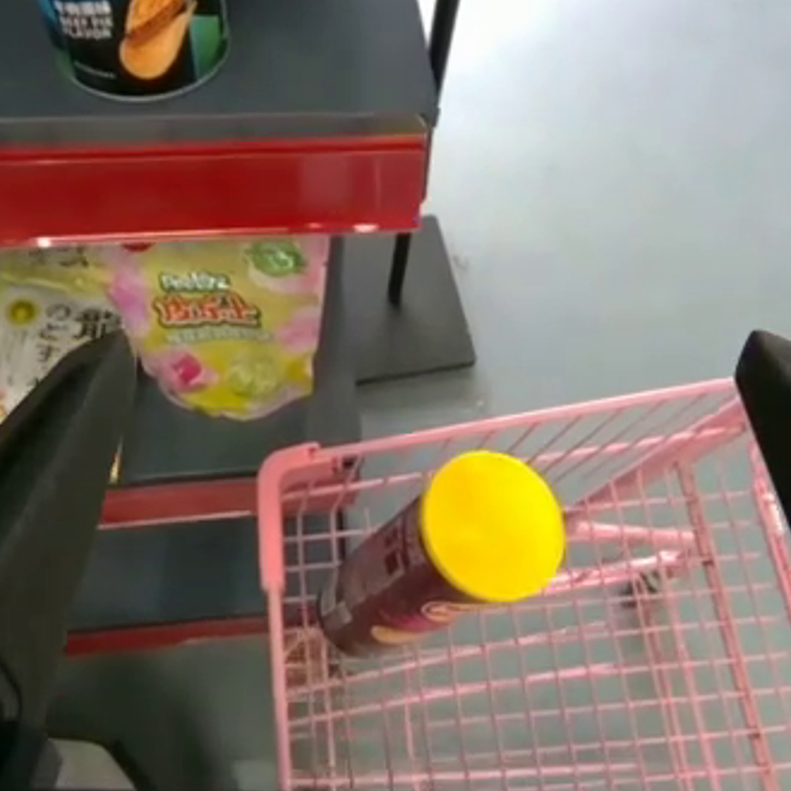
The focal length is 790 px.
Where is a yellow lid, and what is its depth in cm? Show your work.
Position in the image: (494, 528)
Opposite edges: (493, 454), (493, 602)
Apparent size = 602 - 454 = 148 px
Physical size ≈ 6.4 cm
Distance from the camera = focal length · physical size / apparent size = 790 · 6.4 / 148 = 34.2 cm
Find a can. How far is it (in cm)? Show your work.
Position in the image: (130, 5)
Opposite edges: (46, 27), (226, 27)
Apparent size = 226 - 46 = 180 px
Physical size ≈ 5.8 cm
Distance from the camera = focal length · physical size / apparent size = 790 · 5.8 / 180 = 25.5 cm
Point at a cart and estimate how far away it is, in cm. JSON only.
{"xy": [648, 684], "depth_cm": 105.5}
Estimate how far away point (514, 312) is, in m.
1.35
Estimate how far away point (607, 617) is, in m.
1.08
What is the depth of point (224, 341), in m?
0.59
